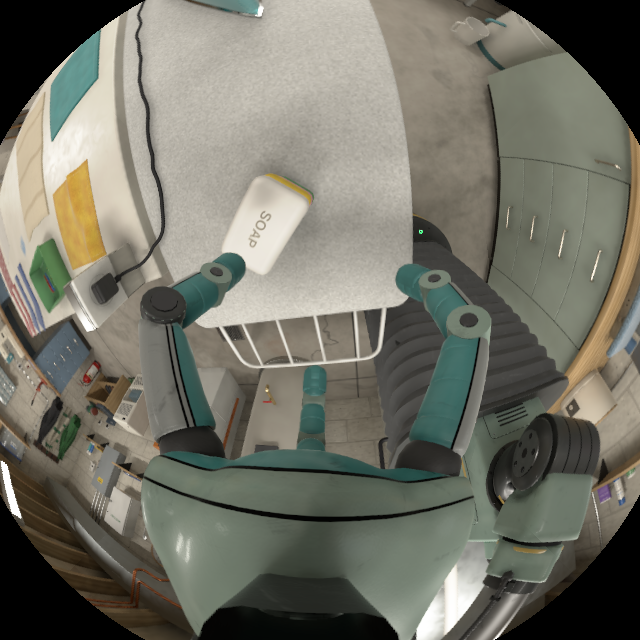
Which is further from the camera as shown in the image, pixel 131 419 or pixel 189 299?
pixel 131 419

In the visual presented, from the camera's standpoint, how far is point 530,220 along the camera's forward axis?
1.985 feet

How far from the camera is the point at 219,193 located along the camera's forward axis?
0.228 m

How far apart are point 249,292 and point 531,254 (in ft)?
3.894

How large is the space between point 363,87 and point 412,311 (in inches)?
17.74

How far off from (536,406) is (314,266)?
45.0cm

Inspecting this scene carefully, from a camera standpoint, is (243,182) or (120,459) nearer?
(243,182)

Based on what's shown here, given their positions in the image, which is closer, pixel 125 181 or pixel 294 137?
pixel 294 137

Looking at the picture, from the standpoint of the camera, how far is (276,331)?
151.7cm

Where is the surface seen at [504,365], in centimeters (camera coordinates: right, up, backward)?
(34.8, -8.6, -30.6)

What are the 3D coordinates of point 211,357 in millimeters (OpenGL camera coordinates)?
(-940, -325, -1728)

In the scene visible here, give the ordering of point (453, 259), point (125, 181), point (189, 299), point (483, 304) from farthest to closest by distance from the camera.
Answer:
point (453, 259) > point (483, 304) > point (125, 181) > point (189, 299)

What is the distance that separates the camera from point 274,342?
1.581 meters

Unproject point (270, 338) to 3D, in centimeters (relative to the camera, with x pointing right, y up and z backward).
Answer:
(-35.8, -13.4, -155.8)

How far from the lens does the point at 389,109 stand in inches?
6.29

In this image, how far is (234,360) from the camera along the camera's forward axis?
1730mm

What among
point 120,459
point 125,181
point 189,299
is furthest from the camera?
point 120,459

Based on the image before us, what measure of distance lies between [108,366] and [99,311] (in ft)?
11.113

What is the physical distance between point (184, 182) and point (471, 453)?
570 millimetres

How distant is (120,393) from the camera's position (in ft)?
6.609

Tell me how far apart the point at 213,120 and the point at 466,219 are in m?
1.306

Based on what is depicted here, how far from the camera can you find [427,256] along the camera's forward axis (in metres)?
0.704

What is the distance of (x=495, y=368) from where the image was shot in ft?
1.012
